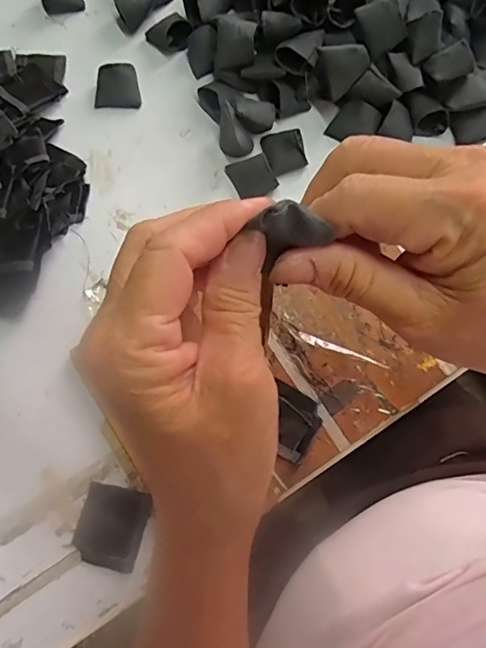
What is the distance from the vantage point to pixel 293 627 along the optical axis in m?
0.308

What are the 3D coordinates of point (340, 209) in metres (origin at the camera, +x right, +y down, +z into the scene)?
(0.032, -0.037, 0.157)

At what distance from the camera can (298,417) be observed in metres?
0.364

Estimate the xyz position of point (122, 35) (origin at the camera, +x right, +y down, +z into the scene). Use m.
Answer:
(-0.119, -0.285, 0.475)

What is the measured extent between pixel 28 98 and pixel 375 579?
47.5 cm

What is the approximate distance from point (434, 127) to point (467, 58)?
5.8 cm

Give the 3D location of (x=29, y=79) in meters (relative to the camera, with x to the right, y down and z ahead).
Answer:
(-0.196, -0.225, 0.440)

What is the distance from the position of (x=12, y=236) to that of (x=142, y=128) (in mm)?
161

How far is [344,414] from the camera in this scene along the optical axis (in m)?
0.369

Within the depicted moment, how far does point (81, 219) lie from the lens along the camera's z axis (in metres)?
0.417

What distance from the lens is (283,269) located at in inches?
6.65

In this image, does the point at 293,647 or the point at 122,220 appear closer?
the point at 293,647

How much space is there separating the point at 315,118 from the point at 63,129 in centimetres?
23.4

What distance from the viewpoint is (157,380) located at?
14.2 cm

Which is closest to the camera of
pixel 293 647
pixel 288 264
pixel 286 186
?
pixel 288 264

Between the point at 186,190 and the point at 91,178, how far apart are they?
85 millimetres

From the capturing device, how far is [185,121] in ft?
1.484

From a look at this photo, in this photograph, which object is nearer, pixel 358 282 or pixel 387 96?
pixel 358 282

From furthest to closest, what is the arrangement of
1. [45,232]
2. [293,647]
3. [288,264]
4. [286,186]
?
[286,186] > [45,232] > [293,647] > [288,264]

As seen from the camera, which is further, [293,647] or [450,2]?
[450,2]

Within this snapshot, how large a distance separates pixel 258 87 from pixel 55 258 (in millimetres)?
246

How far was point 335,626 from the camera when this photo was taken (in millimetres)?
298

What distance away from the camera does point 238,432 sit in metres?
0.150
